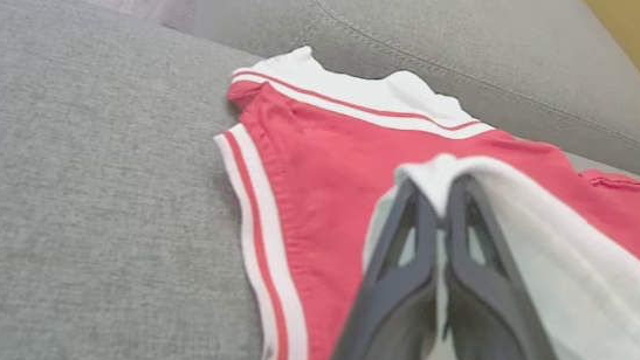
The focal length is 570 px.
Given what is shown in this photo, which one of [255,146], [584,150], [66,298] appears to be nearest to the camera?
[66,298]

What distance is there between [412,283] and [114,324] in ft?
0.355

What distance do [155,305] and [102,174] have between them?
52 millimetres

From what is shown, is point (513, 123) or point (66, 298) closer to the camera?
point (66, 298)

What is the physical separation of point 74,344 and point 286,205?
0.255ft

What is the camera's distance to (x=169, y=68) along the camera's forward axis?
0.264 metres

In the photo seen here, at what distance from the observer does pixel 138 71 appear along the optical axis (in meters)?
0.251

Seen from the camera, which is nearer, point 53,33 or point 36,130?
point 36,130

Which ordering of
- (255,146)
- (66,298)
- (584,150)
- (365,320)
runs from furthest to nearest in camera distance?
(584,150), (255,146), (66,298), (365,320)

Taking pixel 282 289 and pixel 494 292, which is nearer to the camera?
pixel 494 292

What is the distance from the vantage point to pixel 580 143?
1.794 ft

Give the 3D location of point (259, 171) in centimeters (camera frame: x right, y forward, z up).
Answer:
(-2.1, 21.3, 0.3)

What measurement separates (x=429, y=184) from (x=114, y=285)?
108 millimetres

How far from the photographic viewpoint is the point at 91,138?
20.9 centimetres

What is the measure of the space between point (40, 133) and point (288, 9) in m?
0.311

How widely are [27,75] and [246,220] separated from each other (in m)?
0.096

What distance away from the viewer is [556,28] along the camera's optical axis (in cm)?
61.5

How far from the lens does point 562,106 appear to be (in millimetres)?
533

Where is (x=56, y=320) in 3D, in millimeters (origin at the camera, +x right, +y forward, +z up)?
(-64, 158, -35)

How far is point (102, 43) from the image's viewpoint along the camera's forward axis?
0.259 m

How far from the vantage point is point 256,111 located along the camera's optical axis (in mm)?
232

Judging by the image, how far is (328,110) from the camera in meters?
0.267

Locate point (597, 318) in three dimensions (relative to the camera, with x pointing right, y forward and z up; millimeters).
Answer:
(57, 111, -29)
